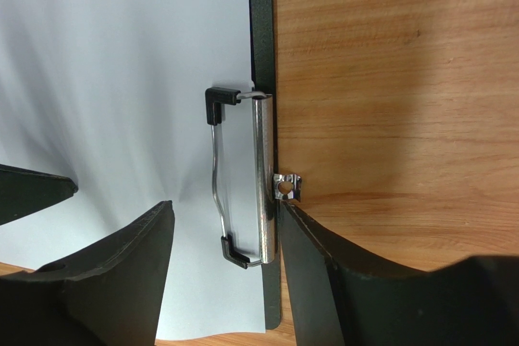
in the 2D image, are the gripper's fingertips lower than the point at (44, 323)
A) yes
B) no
B) no
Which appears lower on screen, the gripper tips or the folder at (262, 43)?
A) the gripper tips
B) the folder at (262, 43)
A) the gripper tips
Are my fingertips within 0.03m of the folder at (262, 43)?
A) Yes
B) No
B) No
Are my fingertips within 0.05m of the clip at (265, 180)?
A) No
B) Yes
B) Yes
